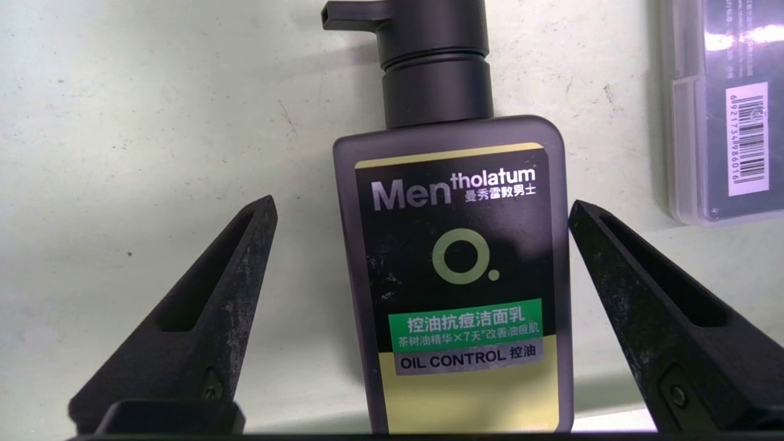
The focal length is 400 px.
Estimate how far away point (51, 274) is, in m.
0.15
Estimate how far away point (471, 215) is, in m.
0.11
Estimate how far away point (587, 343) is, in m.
0.15
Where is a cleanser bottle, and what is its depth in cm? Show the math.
Position in the image: (456, 276)
Edge pixels: (343, 225), (567, 205)
Size in the image = √((567 - 343)² + (225 - 205)²) = 225 px
Real size ≈ 6.2 cm
Distance from the camera = focal length · real size / size in the image = 400 · 6.2 / 225 = 11.0 cm
